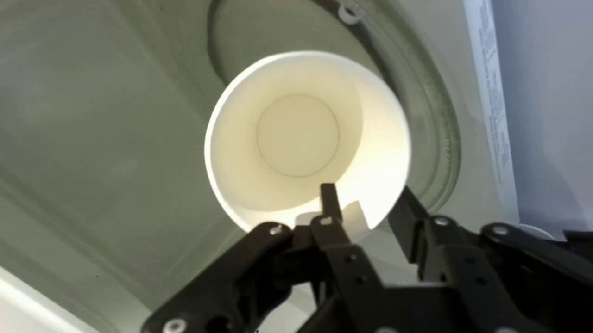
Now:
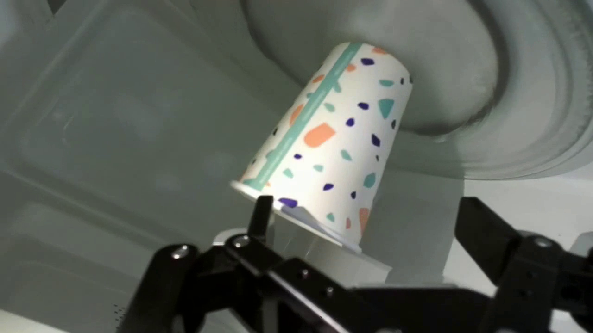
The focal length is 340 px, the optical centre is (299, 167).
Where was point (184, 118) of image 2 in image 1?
[116, 107]
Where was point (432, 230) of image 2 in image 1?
hidden
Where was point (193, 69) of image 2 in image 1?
[140, 65]
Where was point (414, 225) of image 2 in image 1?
hidden
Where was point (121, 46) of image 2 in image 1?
[72, 21]
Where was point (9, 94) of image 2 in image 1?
out of view
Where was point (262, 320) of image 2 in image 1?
on the gripper
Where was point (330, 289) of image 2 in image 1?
on the gripper
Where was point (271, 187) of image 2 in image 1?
moved
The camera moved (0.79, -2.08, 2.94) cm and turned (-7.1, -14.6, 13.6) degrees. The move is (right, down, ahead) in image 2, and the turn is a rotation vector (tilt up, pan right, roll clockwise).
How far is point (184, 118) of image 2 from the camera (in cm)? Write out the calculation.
Match in image 1: (116, 107)
Lens distortion: small
With the camera's turn undone = (116, 107) rotated by (7.1, 14.6, -13.6) degrees = (200, 103)
Disparity in x = 200 - 184 = 16 px
Pixels from centre = 200 - 299 = -99 px
Depth = (focal length * move right - pixels from centre * move ahead) / disparity = (340 * 0.79 - (-99) * 2.94) / 16 = (268.6 - (-291.06)) / 16 = 559.66 / 16 = 35.0 cm
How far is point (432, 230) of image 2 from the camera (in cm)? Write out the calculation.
Match in image 1: hidden, so can't triangulate
Depth by eye: about 31.6 cm
